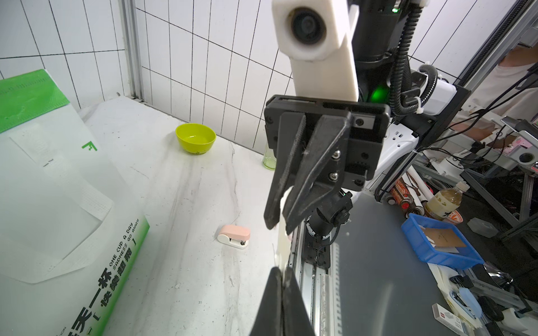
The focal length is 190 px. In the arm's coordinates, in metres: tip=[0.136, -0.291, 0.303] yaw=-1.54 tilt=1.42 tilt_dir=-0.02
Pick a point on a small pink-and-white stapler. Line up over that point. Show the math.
Small pink-and-white stapler: at (234, 234)
Spot straight below the gripper: below the image
Gap right in the image ≈ -0.011 m
Gap up in the image ≈ 0.197 m
Image right, in the arm's axes = (cos(yaw), sin(yaw)) = (cos(-1.54), sin(-1.54)) = (0.031, -1.000)
Image up, in the arm's axes = (-sin(yaw), cos(yaw)) = (1.000, 0.031)
Move = gap right · image right + gap up · image up = -0.011 · (0.031, -1.000) + 0.197 · (1.000, 0.031) = (0.197, 0.017) m
Target = tip + move = (0.136, -0.291) + (0.197, 0.017) = (0.333, -0.274) m
Length of the move = √(0.197² + 0.017²) = 0.198 m
Lined up to begin with (within 0.02 m)? 0.198 ≥ 0.02, so no
